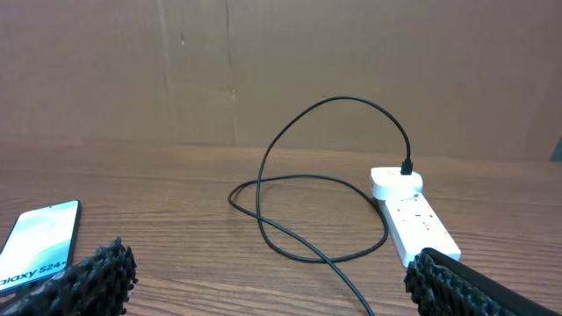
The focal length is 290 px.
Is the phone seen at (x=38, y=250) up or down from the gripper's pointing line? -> down
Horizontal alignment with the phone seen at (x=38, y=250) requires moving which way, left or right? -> left
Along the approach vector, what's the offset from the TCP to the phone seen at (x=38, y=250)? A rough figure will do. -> roughly 19cm
